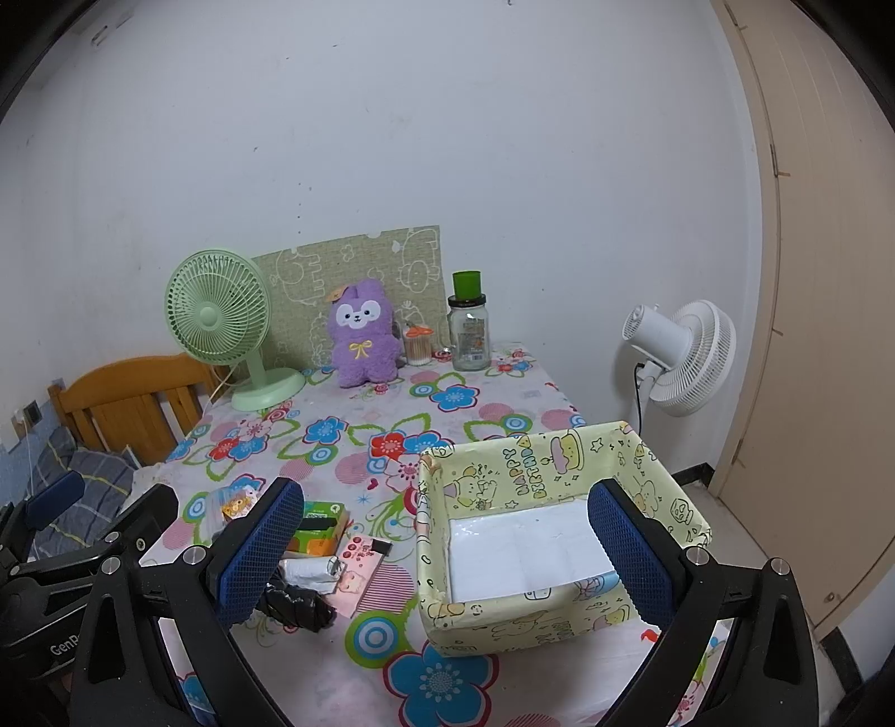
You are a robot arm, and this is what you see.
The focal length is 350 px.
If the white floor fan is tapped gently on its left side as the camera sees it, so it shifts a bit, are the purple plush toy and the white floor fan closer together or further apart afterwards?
further apart
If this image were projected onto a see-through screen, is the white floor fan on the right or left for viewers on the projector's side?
right
